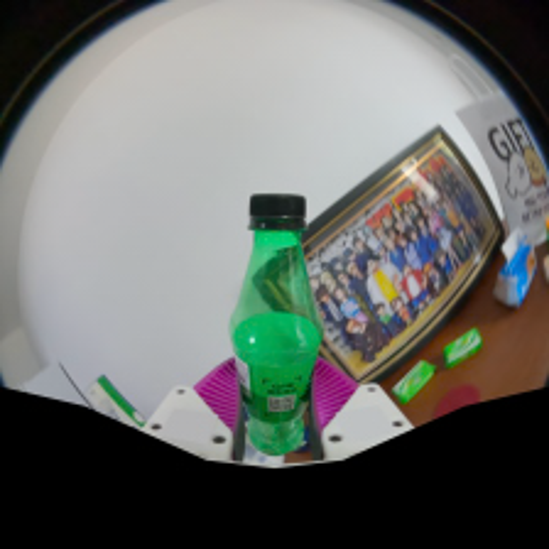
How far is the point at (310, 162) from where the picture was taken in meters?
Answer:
Approximately 0.412 meters.
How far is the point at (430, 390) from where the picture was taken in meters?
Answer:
Approximately 0.258 meters.
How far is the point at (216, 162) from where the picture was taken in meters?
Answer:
Approximately 0.421 meters.
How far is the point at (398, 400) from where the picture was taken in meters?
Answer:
Approximately 0.300 meters.
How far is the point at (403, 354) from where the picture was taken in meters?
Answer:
Approximately 0.362 meters.
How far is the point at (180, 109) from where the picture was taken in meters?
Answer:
Approximately 0.390 meters.
